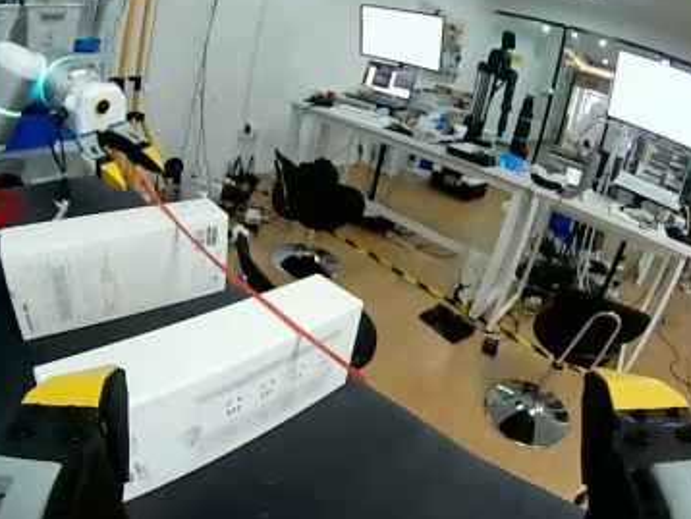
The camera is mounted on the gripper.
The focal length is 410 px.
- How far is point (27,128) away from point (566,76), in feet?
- 19.4 ft.
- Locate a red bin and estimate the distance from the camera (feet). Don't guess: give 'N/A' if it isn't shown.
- N/A
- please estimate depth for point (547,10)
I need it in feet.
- 14.4 ft.
